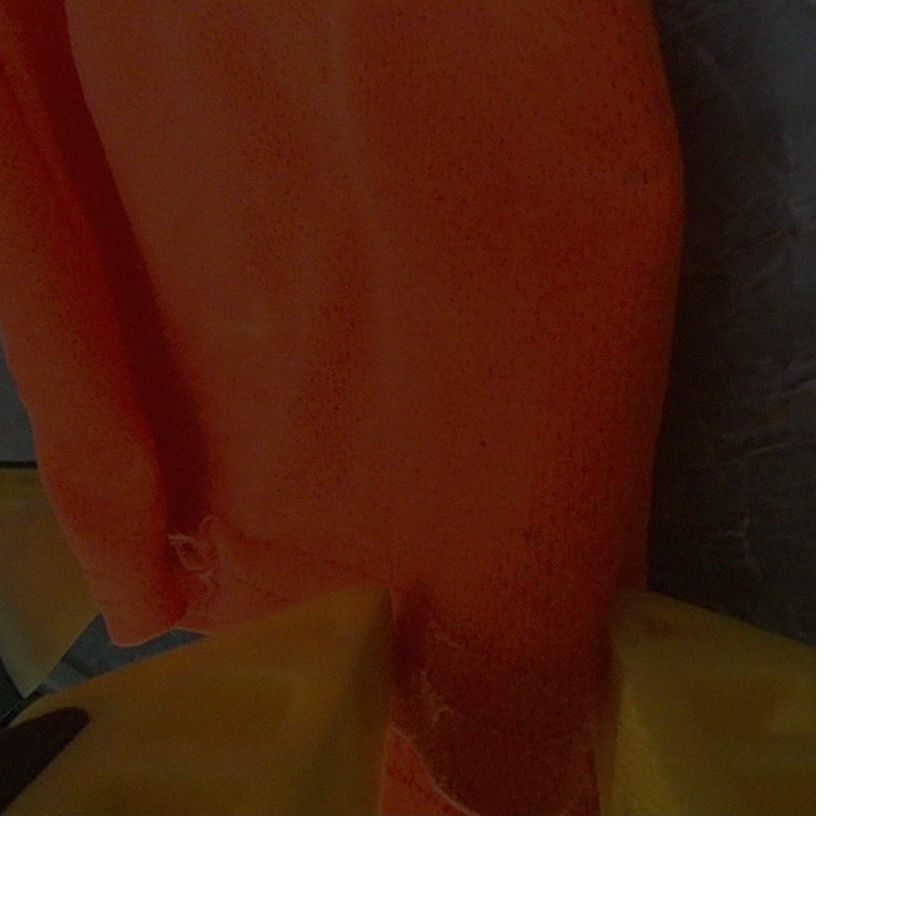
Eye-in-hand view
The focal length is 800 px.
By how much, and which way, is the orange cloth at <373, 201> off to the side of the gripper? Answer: 13 mm left
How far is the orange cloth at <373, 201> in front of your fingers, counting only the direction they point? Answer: 20 mm
